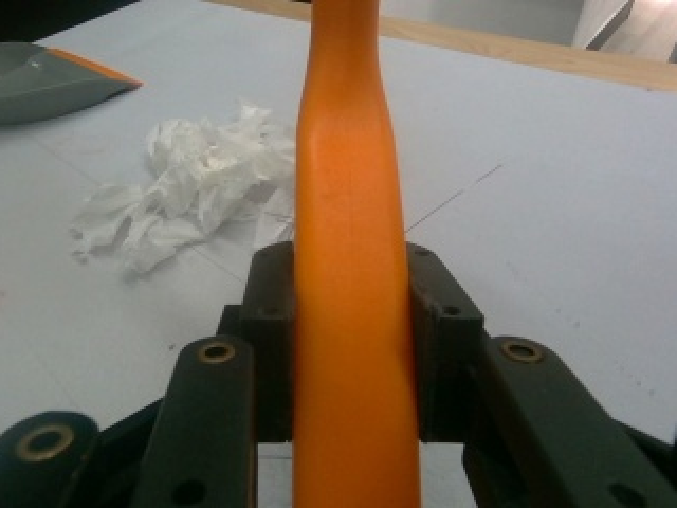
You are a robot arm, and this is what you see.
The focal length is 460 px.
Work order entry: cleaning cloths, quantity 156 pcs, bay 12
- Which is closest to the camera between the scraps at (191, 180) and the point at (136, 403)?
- The point at (136, 403).
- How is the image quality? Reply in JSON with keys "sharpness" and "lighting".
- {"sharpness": "slightly soft", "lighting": "fairly even indoor light"}
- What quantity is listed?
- The listed quantity is 156 pcs.
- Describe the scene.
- A dark gripper holds a smooth orange handle upright over a pale tabletop. Crumpled white paper or tissue lies on the table behind it, and part of a grey object with an orange edge shows at the upper left.
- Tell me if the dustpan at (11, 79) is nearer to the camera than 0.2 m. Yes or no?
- No.
